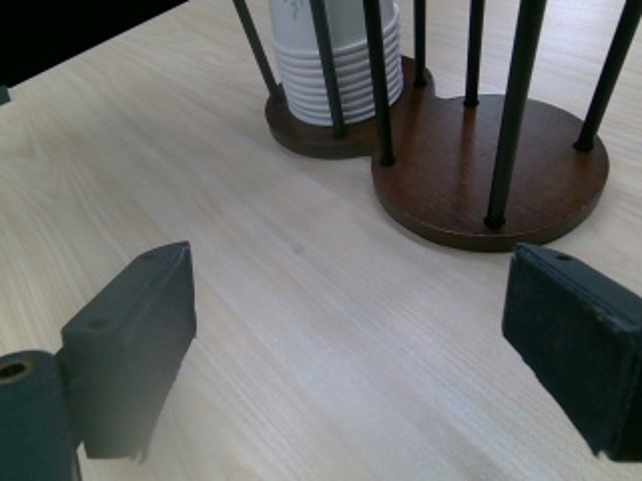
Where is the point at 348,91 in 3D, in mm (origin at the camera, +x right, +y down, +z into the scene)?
(15, -81, 237)

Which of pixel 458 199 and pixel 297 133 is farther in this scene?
pixel 297 133

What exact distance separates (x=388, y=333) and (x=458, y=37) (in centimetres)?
25.0

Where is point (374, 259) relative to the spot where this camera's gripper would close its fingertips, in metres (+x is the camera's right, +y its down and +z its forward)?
(0.018, 0.002, 0.087)

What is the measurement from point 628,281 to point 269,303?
143mm

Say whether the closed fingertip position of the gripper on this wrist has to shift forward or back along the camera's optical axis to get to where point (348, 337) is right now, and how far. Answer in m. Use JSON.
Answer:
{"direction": "forward", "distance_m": 0.062}

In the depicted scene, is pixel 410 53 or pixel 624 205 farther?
pixel 410 53

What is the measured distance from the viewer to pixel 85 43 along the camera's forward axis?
1.130 m

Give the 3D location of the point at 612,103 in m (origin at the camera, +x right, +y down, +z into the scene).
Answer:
(0.159, -0.075, 0.239)

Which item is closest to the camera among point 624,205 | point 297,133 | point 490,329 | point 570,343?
point 570,343

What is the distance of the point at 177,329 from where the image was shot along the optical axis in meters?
0.090

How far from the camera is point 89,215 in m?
0.264

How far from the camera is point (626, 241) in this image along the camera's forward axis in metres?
0.181

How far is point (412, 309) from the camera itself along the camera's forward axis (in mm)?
178

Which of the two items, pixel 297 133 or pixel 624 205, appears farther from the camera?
pixel 297 133

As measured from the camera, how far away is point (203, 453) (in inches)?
6.08

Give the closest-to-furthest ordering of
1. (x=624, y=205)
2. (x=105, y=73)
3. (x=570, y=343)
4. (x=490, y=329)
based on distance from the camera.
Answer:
(x=570, y=343)
(x=490, y=329)
(x=624, y=205)
(x=105, y=73)

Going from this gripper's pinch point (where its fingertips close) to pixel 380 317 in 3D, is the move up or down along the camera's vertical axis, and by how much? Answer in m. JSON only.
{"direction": "down", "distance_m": 0.025}

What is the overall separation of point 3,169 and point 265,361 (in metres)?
0.285

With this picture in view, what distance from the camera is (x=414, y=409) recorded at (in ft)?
0.498

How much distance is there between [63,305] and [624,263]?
0.837 feet

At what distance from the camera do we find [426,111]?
0.812 feet

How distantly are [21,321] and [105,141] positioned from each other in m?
0.157

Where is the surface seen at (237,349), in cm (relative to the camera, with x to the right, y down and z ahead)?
(-3.5, 4.6, 18.1)

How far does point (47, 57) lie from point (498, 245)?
130.0 cm

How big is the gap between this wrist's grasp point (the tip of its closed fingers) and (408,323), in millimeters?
73

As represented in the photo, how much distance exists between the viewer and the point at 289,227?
22.3 cm
